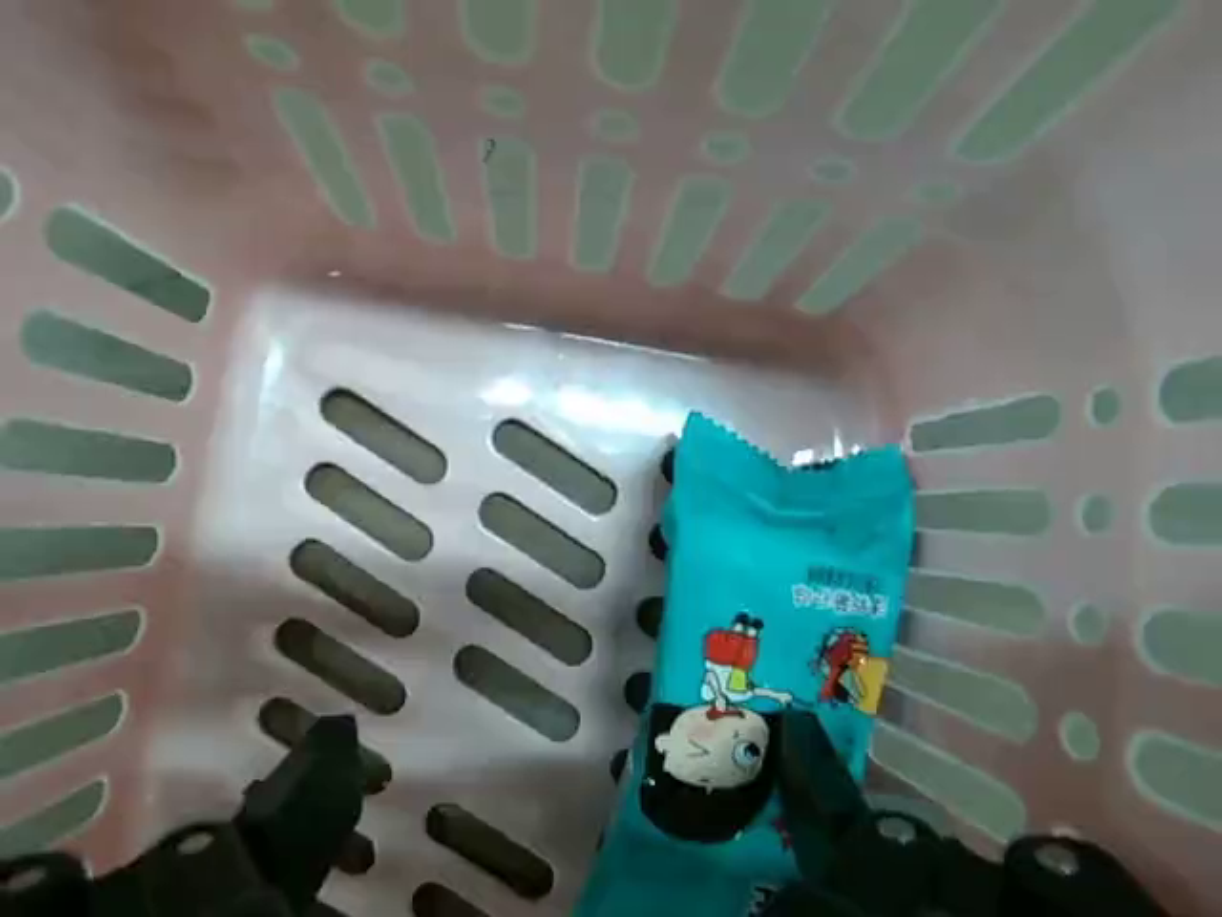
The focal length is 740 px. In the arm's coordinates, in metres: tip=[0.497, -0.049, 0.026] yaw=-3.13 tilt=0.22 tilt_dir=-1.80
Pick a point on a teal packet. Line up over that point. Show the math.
Teal packet: at (766, 690)
Where the gripper would land: (573, 702)
Error right in the image ≈ 0.037 m
Error up in the image ≈ 0.010 m
Image right, in the arm's axes = (cos(yaw), sin(yaw)) = (cos(-3.13), sin(-3.13)) = (-1.000, -0.012)
Image up, in the arm's axes = (-sin(yaw), cos(yaw)) = (0.012, -1.000)
Move = error right × image right + error up × image up = 0.037 × (-1.000, -0.012) + 0.010 × (0.012, -1.000) = (-0.037, -0.010) m
New position = tip + move = (0.497, -0.049) + (-0.037, -0.010) = (0.460, -0.059) m
Length of the move = √((-0.037)² + (-0.010)²) = 0.038 m
Lined up before moving (within 0.02 m)? 0.038 ≥ 0.02, so no
